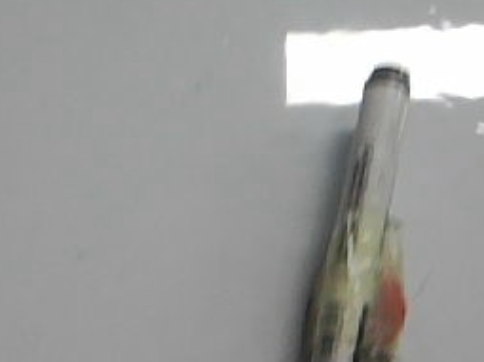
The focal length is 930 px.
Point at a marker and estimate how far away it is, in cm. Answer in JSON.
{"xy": [359, 306], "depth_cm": 27.9}
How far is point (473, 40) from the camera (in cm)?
33.8
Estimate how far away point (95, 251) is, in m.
0.31
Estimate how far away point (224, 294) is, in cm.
30.5
